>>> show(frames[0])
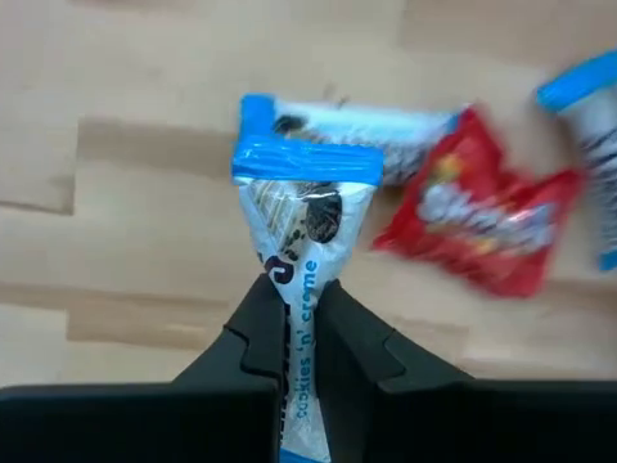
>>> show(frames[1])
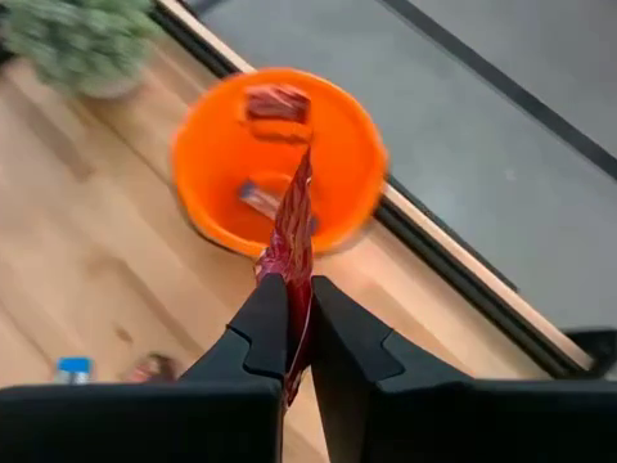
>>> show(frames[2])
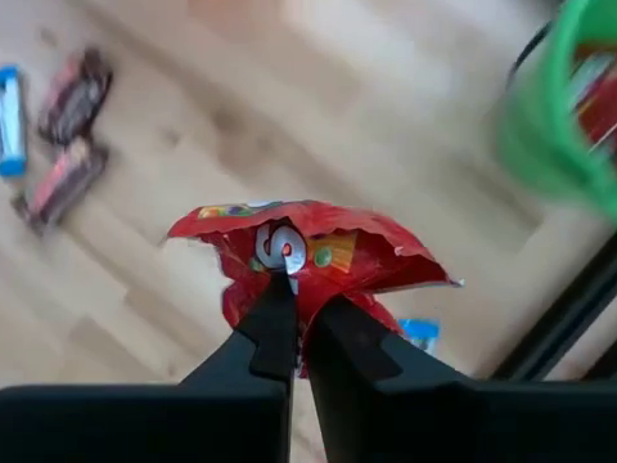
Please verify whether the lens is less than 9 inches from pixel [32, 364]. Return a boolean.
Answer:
false
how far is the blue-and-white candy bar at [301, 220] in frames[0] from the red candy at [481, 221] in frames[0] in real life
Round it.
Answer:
about 4 inches
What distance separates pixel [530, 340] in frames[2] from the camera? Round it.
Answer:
about 14 inches
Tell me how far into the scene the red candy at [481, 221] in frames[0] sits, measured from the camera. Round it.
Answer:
about 7 inches
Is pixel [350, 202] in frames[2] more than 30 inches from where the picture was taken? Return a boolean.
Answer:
false
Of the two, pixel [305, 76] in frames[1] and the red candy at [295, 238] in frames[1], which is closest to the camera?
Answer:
the red candy at [295, 238] in frames[1]
